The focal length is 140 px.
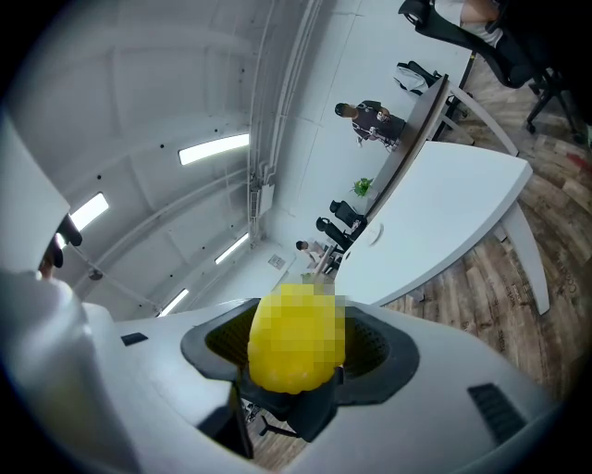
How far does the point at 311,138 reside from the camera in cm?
280.4

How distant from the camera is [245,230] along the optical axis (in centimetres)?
462.3

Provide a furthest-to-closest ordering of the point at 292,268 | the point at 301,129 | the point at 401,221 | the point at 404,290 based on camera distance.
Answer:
1. the point at 292,268
2. the point at 301,129
3. the point at 401,221
4. the point at 404,290

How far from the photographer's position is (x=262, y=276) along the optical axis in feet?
16.465

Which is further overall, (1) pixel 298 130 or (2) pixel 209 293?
(2) pixel 209 293

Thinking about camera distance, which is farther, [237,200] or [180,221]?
[237,200]

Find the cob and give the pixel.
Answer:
(296,338)

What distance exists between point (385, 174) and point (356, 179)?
2000 mm

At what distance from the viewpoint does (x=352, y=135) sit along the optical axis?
2.372 metres

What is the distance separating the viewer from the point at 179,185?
2.206 m

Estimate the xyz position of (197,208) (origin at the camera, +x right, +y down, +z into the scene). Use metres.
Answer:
(-2.102, -0.517, 2.571)

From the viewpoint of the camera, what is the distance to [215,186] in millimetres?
2966

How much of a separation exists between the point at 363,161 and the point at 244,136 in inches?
92.64

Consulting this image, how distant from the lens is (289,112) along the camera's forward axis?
2594mm

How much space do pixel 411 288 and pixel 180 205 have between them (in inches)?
135.78

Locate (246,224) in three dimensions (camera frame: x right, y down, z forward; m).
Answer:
(-1.755, -0.305, 4.684)

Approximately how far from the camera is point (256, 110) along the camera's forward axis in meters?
2.422

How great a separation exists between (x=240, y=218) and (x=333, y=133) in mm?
3652
